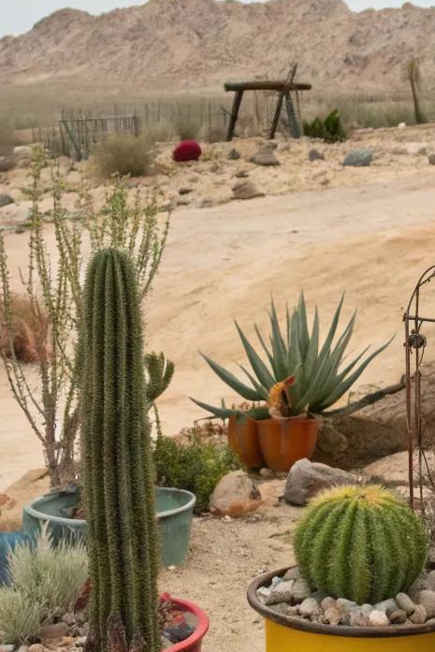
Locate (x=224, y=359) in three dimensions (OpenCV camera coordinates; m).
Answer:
(0.06, 0.31, 12.67)

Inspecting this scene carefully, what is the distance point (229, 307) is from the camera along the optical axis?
1432cm

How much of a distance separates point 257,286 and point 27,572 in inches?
380

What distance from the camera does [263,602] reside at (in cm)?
500

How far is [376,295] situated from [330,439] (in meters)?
5.17

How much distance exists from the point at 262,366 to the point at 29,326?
4811mm

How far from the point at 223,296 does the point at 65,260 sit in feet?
25.5

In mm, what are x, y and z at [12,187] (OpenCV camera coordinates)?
(-3690, -2495, 25643)

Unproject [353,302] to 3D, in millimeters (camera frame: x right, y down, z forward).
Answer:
(1302, -225, 13345)

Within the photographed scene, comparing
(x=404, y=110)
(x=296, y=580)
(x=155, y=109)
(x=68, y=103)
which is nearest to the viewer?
(x=296, y=580)

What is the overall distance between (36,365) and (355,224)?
239 inches

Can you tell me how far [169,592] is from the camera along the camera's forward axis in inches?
243

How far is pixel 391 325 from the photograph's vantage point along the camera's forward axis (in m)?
12.5

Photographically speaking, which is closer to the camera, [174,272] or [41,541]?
[41,541]

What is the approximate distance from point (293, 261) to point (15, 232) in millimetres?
6226

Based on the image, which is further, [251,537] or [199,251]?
[199,251]

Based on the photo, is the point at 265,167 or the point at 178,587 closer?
the point at 178,587

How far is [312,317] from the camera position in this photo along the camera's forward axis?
13194mm

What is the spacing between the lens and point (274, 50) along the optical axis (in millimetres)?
79161

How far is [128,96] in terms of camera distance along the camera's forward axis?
2596 inches

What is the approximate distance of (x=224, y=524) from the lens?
283 inches

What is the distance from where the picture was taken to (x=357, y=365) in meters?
11.1

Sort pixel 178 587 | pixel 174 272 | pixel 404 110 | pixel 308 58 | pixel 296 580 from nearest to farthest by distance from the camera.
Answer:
1. pixel 296 580
2. pixel 178 587
3. pixel 174 272
4. pixel 404 110
5. pixel 308 58
